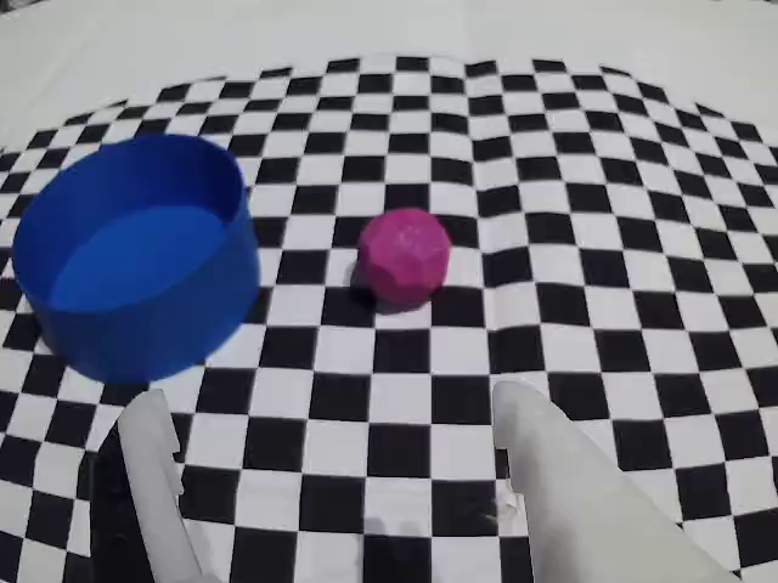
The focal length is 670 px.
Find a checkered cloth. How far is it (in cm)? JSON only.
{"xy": [605, 211], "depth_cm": 28.1}
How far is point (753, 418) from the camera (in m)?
0.214
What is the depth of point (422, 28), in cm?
39.8
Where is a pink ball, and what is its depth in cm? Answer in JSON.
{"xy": [404, 243], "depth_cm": 22.6}
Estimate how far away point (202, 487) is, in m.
0.192
